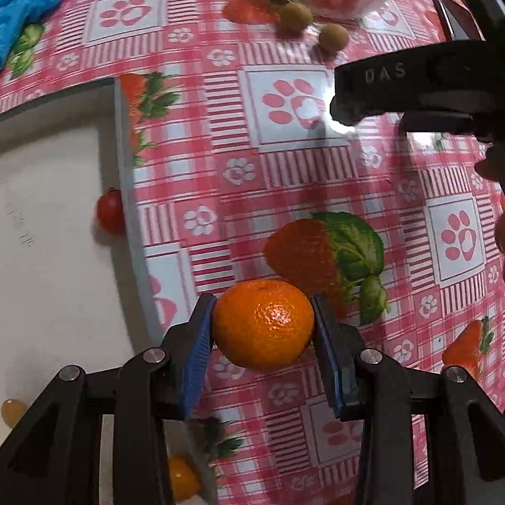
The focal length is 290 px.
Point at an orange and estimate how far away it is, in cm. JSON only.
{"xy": [261, 326], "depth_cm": 9.6}
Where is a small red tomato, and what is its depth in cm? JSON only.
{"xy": [110, 211], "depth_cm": 14.9}
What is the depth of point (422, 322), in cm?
20.0
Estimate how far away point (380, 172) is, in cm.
20.7
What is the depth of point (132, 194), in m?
0.160
